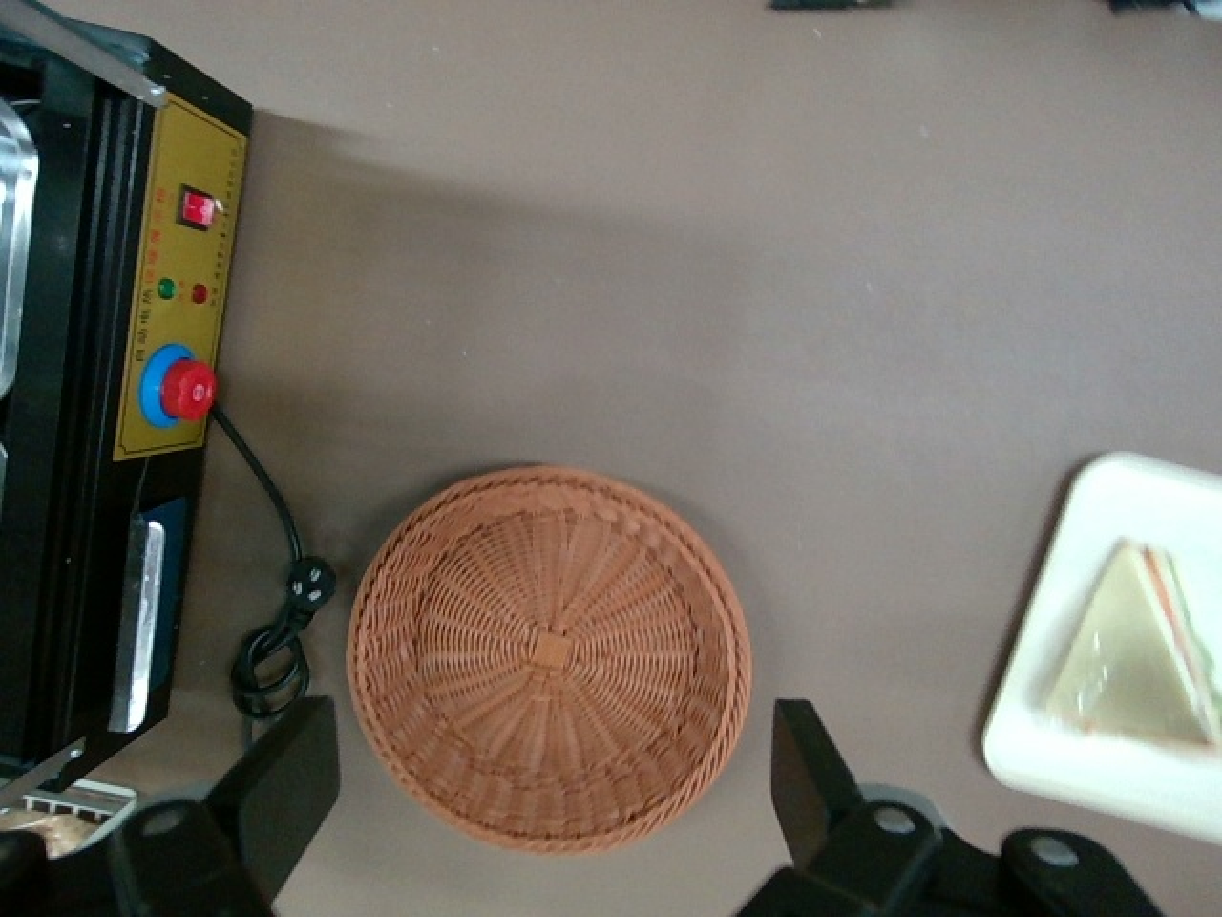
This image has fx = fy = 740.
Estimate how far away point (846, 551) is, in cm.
56.3
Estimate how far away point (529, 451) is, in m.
0.565
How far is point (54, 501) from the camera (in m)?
0.449
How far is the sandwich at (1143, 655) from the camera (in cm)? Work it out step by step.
Real size ≈ 14.4 cm
Edges: (1131, 735), (1159, 550)
Size in the image = √((1159 − 1131)² + (735 − 550)²) = 187 px
Depth = focal length × real size ÷ size in the image = 740 × 14.4 ÷ 187 = 57.0 cm
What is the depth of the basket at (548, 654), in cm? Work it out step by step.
Real size ≈ 28.9 cm
Edges: (351, 620), (746, 699)
Size in the image = √((746 − 351)² + (699 − 620)²) = 403 px
Depth = focal length × real size ÷ size in the image = 740 × 28.9 ÷ 403 = 53.1 cm
